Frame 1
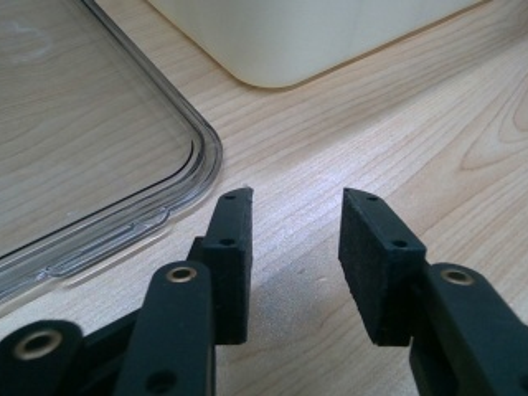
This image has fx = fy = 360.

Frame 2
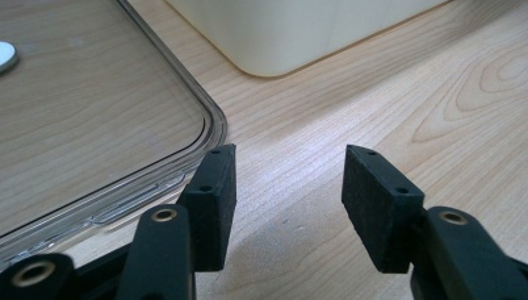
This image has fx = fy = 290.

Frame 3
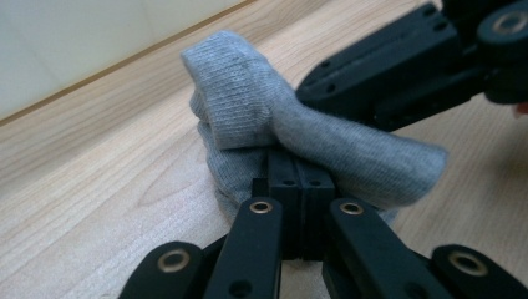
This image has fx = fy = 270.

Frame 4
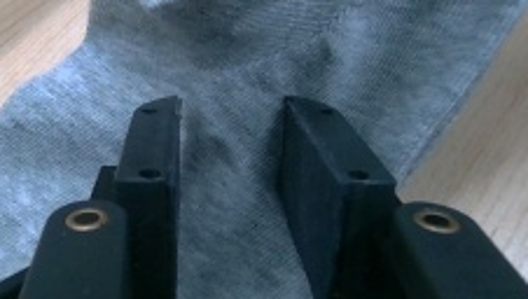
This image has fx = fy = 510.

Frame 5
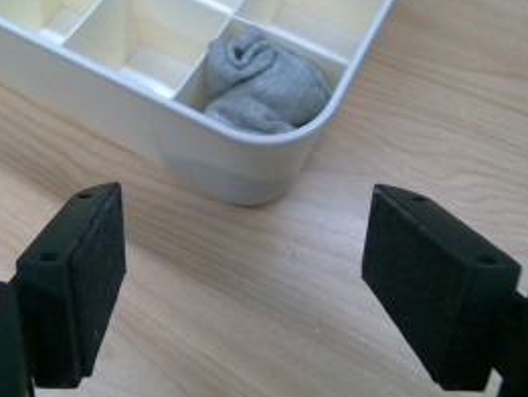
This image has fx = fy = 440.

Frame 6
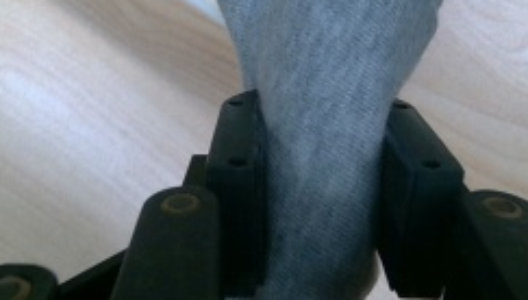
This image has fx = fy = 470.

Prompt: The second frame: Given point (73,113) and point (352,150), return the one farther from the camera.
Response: point (73,113)

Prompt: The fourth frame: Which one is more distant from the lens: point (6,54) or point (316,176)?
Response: point (6,54)

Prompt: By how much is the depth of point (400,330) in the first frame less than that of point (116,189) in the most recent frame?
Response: 6.2 inches

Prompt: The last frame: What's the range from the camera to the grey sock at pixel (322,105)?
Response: 3.2 inches

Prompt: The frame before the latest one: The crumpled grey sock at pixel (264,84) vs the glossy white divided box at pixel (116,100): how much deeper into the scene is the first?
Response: 1.1 inches

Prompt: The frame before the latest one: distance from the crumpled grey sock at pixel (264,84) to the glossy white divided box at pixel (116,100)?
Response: 2.4 inches

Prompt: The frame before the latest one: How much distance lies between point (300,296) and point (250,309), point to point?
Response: 0.9 inches

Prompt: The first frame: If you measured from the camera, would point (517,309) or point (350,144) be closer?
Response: point (517,309)

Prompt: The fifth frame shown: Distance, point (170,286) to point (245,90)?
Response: 3.6 inches

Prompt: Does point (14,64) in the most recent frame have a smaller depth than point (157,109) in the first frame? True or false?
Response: false

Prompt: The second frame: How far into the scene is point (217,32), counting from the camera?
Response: 7.3 inches

